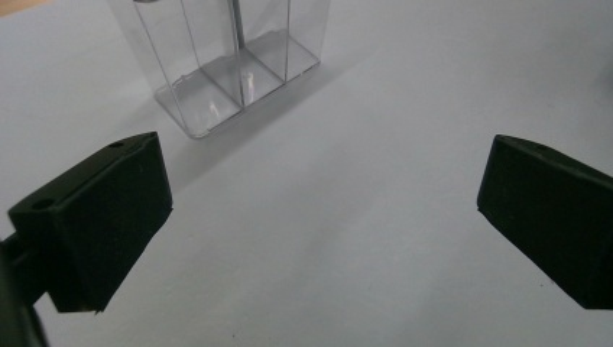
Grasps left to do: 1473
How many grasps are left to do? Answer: 1473 grasps
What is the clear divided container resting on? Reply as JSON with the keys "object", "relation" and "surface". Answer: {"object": "clear divided container", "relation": "on", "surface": "pale grey-white surface"}
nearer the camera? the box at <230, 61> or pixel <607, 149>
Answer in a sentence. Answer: The box at <230, 61> is closer to the camera.
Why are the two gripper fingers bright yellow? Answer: The gripper fingers aren't yellow; they are black.
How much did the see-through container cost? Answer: The photo can't show what the container cost, so I can't tell.
